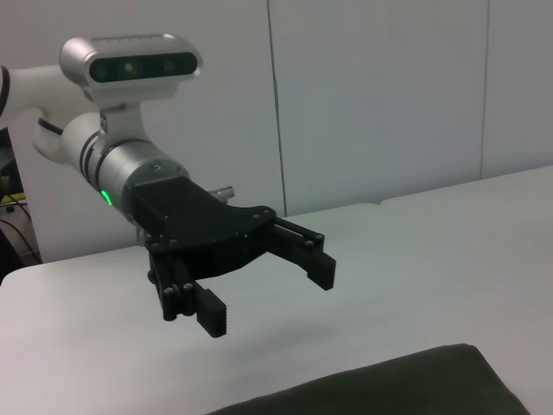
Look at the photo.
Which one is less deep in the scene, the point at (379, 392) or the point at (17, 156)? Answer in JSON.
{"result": "point at (379, 392)"}
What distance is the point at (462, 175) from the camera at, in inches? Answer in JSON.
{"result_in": 38.9}
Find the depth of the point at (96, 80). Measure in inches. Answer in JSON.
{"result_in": 14.3}
